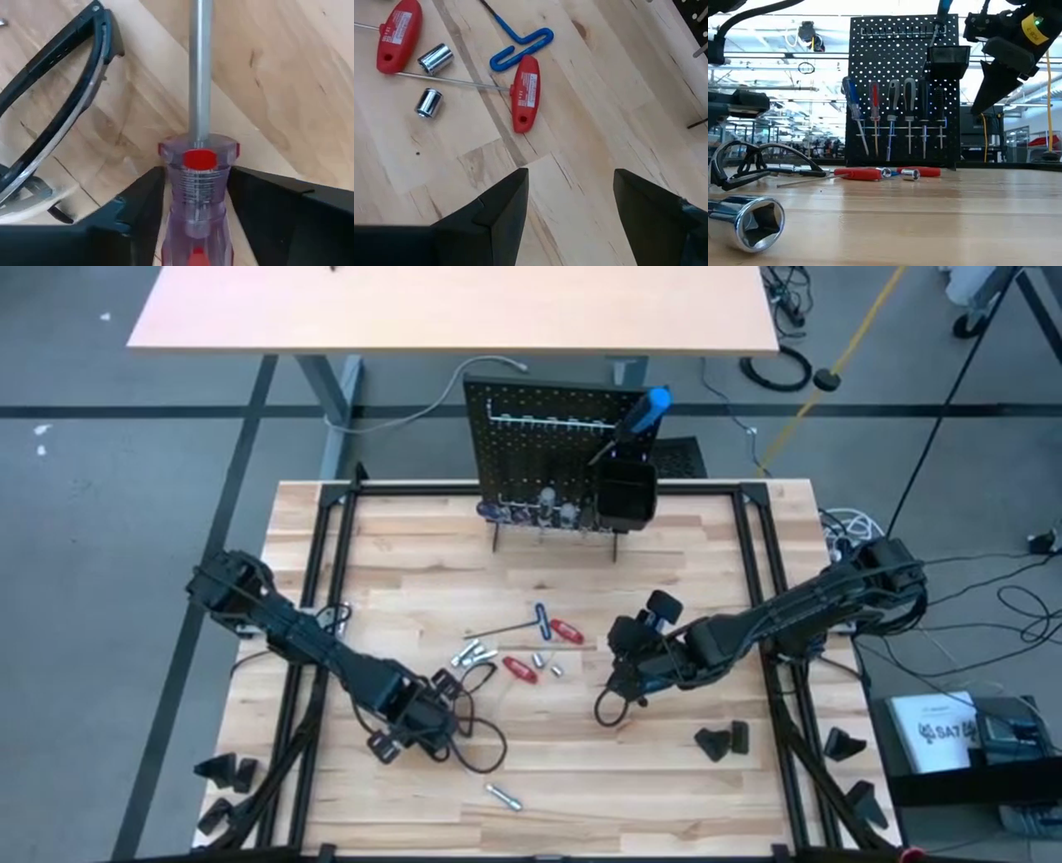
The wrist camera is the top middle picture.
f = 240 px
1. What's the camera's distance to the blue hex key at (522, 45)? A rough figure will do. Use a full sentence.
The distance between the lens and the blue hex key at (522, 45) is 25cm.
2. Find out if the spot at (703, 12) is farther than 10cm from the camera
yes
3. How far from the camera would you say the spot at (643, 197) is? A rough figure will do. Tell me briefly.
The spot at (643, 197) is at a depth of 8cm.
4. Can you measure the spot at (420, 36) to the blue hex key at (522, 45)? A rough figure will do. Use a full sentence.
The estimated distance from the blue hex key at (522, 45) to the spot at (420, 36) is 10cm.
5. Tell me the distance from the camera to the spot at (606, 15). A rough figure will do. Use a full sentence.
The distance between the lens and the spot at (606, 15) is 28cm.
6. Which is the far one, the spot at (598, 247) or the spot at (420, 36)? Use a full sentence.
As for the spot at (598, 247) and the spot at (420, 36), the farther away is the spot at (420, 36).
7. distance camera the spot at (563, 158)
A rough figure will do. Tell me briefly.
The spot at (563, 158) is at a depth of 22cm.
